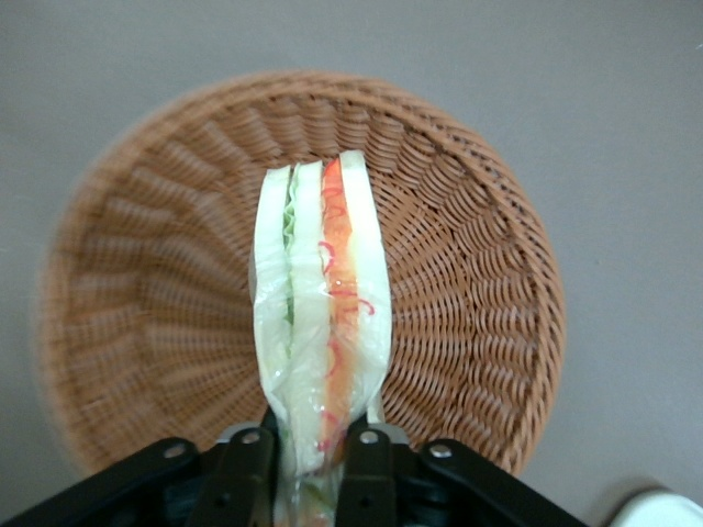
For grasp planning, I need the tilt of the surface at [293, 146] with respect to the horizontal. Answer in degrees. 56 deg
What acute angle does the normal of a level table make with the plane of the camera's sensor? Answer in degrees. 85 deg
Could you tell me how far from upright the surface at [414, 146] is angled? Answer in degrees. 26 deg
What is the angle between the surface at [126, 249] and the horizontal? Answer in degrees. 57 deg
